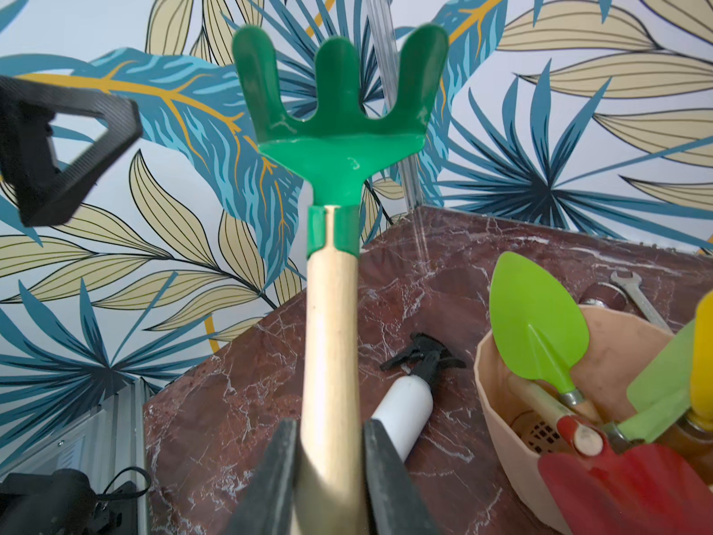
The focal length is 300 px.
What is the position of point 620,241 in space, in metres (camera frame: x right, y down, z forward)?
(0.392, -0.036, 0.491)

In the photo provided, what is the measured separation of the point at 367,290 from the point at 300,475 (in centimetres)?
48.9

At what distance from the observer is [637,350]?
0.257 m

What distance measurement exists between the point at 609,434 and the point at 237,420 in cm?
40.0

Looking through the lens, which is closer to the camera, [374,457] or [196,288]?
[374,457]

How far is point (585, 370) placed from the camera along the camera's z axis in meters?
0.295

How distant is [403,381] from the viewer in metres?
0.345

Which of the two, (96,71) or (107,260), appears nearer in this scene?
(96,71)

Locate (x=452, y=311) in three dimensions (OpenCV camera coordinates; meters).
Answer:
(0.141, 0.061, 0.471)

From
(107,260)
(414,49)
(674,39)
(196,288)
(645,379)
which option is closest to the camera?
(414,49)

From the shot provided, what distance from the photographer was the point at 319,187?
114 mm

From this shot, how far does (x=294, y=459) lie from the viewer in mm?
78

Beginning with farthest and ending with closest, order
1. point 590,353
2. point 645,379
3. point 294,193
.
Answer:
point 294,193, point 590,353, point 645,379

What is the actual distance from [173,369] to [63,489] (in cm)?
35.2

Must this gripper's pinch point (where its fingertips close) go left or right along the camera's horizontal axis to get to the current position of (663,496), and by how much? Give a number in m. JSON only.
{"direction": "right", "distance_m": 0.153}

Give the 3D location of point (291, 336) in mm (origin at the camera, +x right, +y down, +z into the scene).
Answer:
(-118, 113, 521)

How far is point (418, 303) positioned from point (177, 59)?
0.523 meters

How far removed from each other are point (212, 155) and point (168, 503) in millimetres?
478

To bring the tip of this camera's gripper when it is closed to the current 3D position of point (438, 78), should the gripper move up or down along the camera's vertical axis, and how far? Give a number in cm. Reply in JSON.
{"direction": "up", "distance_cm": 11.1}

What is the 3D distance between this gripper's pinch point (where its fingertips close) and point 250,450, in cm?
34.9

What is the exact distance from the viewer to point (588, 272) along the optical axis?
462 mm

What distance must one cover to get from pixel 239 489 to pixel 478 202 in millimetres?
651

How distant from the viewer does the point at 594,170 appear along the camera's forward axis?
0.502m

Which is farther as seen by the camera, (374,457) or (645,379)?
(645,379)

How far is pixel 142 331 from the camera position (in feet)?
1.697

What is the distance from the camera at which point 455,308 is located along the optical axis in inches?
18.64

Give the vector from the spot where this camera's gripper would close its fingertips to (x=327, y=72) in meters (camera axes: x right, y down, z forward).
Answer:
(-0.002, -0.111, 0.006)
